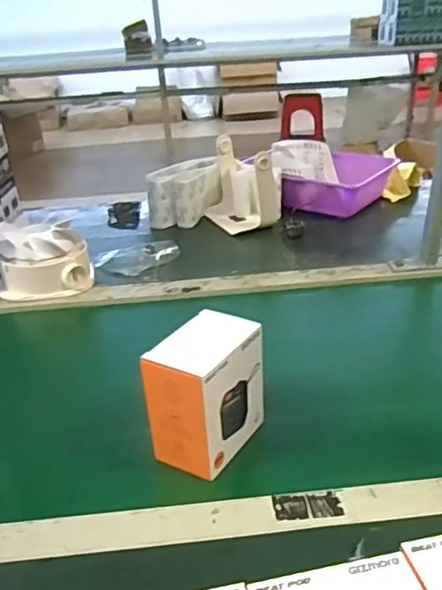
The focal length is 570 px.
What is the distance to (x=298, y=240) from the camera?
0.980 m

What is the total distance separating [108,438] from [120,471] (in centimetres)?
5.6

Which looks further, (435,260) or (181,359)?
(435,260)

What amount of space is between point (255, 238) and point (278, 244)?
57 millimetres

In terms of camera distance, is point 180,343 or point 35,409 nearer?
point 180,343

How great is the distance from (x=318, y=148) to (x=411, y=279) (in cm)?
40.1

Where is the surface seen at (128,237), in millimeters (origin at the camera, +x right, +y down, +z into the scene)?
(-157, -95, 983)

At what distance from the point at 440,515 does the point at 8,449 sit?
0.660 metres

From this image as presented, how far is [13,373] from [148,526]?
1.608ft

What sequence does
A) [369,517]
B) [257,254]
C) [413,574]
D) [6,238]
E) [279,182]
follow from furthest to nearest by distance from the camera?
[279,182] > [257,254] > [6,238] > [369,517] > [413,574]

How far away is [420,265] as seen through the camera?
826mm

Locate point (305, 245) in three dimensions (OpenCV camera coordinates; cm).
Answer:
(14.4, -8.3, 97.9)

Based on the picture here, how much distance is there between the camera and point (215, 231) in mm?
999

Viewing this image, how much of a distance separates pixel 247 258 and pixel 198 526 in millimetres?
527

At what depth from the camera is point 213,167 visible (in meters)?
1.045

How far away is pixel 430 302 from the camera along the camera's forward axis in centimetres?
82.3

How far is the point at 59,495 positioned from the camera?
2.804 feet

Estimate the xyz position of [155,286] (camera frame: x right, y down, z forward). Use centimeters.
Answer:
(-9.4, -1.1, 82.0)

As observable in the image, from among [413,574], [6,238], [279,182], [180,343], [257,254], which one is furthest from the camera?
[279,182]

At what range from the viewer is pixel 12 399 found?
0.853 meters

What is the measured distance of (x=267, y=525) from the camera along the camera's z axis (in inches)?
16.82

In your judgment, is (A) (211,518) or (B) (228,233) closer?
(A) (211,518)

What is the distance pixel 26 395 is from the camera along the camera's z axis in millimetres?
855
